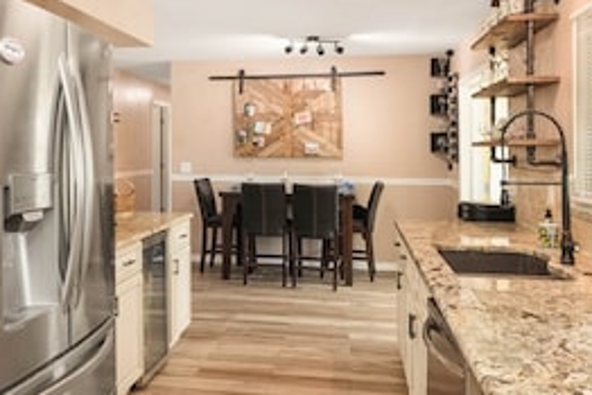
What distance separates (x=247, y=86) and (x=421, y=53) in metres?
1.89

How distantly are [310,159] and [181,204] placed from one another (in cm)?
157

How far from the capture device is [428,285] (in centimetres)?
212

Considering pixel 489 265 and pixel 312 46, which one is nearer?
pixel 489 265

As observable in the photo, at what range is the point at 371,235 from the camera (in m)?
6.76

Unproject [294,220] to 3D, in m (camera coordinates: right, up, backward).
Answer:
(-0.04, -0.22, -6.32)

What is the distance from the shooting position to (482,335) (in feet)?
4.92

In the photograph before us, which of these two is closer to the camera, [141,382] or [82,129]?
[82,129]

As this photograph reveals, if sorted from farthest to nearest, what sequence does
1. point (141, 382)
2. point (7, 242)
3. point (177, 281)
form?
point (177, 281) → point (141, 382) → point (7, 242)

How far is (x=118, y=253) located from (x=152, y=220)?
3.45 feet

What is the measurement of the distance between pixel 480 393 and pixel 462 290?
23.9 inches

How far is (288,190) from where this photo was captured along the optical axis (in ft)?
20.6

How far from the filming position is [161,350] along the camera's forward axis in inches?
147

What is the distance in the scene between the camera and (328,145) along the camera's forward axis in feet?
24.0

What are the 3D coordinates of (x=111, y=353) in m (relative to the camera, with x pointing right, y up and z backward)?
(-0.66, -0.55, -2.25)

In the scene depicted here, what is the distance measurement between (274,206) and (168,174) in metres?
2.28

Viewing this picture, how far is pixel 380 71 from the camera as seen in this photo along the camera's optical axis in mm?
7216

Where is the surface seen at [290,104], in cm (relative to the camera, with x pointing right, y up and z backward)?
(-10, 103, -735)

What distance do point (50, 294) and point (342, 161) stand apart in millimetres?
5723

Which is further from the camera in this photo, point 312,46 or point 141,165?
point 141,165

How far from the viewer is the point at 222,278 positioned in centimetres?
659

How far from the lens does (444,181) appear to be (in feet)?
23.7

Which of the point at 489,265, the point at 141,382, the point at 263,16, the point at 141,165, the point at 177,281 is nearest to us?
the point at 489,265
